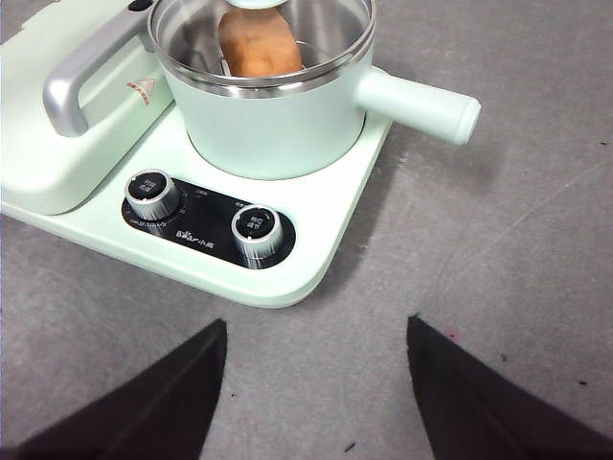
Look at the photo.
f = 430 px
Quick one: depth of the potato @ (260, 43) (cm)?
roughly 30.0cm
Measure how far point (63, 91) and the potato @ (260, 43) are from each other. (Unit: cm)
roughly 14.0cm
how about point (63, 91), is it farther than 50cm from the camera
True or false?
false
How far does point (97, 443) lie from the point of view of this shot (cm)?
roughly 6.8cm
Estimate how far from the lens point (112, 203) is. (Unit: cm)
roughly 32.6cm
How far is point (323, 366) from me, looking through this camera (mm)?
roughly 310mm
